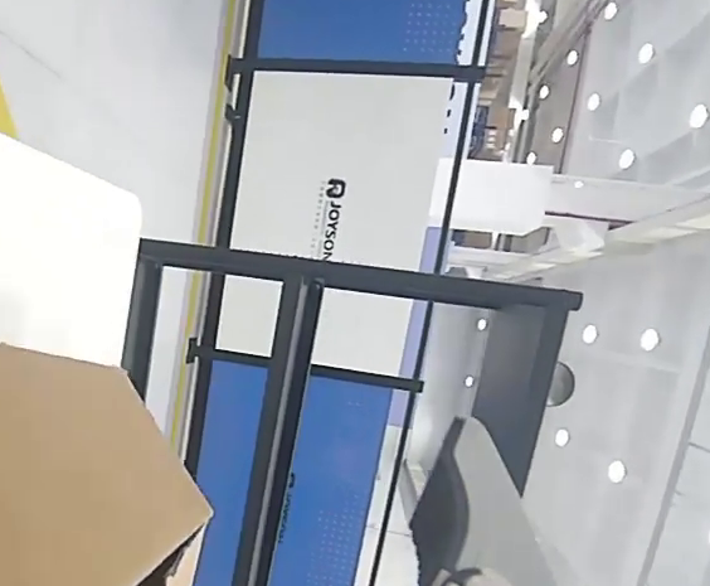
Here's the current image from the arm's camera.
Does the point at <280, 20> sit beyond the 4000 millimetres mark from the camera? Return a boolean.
False
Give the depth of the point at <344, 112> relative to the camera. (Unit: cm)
Around 310.7 centimetres
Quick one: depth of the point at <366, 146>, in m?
Around 3.115 metres
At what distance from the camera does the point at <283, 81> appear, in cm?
Around 310.2 centimetres
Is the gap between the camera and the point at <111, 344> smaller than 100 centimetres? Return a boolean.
True
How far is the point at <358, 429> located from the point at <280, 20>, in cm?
Around 196.8 centimetres
